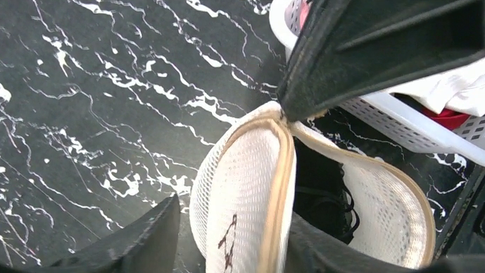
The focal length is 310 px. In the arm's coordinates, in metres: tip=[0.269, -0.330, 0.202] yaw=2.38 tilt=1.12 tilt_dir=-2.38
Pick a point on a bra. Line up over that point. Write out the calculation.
Bra: pixel (324, 197)
Where the gripper would land: (211, 228)
Offset right in the picture ≈ 0.120 m
Offset up in the picture ≈ 0.032 m
Picture right, in the arm's axes = (cos(yaw), sin(yaw)) = (cos(2.38), sin(2.38)) = (-0.724, 0.690)
Picture up, in the arm's axes = (-sin(yaw), cos(yaw)) = (-0.690, -0.724)
Move = offset right * picture right + offset up * picture up = 0.120 * (-0.724, 0.690) + 0.032 * (-0.690, -0.724) = (-0.109, 0.060) m
New position = tip + move = (0.269, -0.330) + (-0.109, 0.060) = (0.160, -0.270) m
Distance to move = sqrt((-0.109)^2 + 0.060^2) = 0.124 m
Lined up before the move (within 0.02 m)? 0.124 >= 0.02, so no
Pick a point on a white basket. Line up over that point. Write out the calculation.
White basket: pixel (427, 131)
Where the gripper would land: (211, 228)
Offset right in the picture ≈ 0.182 m
Offset up in the picture ≈ 0.077 m
Picture right, in the arm's axes = (cos(yaw), sin(yaw)) = (cos(2.38), sin(2.38)) = (-0.724, 0.690)
Picture up, in the arm's axes = (-sin(yaw), cos(yaw)) = (-0.690, -0.724)
Move = offset right * picture right + offset up * picture up = 0.182 * (-0.724, 0.690) + 0.077 * (-0.690, -0.724) = (-0.185, 0.070) m
New position = tip + move = (0.269, -0.330) + (-0.185, 0.070) = (0.084, -0.260) m
Distance to move = sqrt((-0.185)^2 + 0.070^2) = 0.198 m
Lined up before the move (within 0.02 m)? 0.198 >= 0.02, so no
